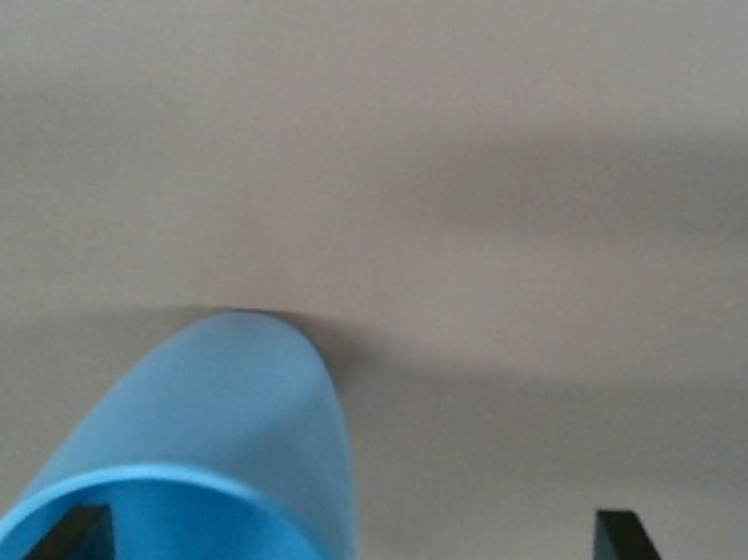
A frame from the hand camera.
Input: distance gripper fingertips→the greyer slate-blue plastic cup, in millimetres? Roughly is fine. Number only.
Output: 33
